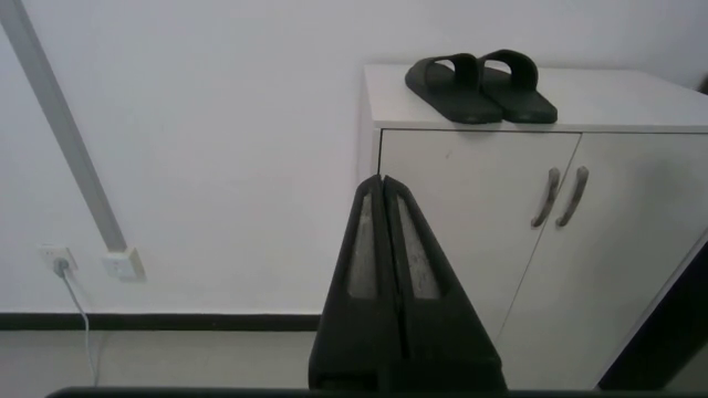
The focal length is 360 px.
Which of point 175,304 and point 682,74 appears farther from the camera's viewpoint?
point 175,304

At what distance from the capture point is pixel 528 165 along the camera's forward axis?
1.407ft

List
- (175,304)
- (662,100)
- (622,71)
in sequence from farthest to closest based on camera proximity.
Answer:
(175,304), (622,71), (662,100)

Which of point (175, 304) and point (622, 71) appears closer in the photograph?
point (622, 71)

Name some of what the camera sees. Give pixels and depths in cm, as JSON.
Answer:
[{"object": "paired handles", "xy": [549, 198], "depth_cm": 45.0}]

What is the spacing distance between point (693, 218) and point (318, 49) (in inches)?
24.17

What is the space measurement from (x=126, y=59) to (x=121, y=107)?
0.296ft

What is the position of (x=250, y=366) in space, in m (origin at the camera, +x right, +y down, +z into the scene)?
(-0.260, 0.419, 0.914)

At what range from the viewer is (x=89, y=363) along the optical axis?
90.1 cm

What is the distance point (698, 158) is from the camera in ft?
1.441

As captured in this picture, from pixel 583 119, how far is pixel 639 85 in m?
0.268

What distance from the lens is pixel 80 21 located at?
572mm

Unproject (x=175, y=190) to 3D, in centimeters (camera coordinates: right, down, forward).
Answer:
(-36.5, -2.6, 73.7)

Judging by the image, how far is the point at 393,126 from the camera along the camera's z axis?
387 mm

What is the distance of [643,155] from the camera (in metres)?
0.432

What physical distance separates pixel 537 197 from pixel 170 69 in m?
0.614

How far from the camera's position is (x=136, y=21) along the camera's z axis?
574 millimetres

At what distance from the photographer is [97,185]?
28.38 inches
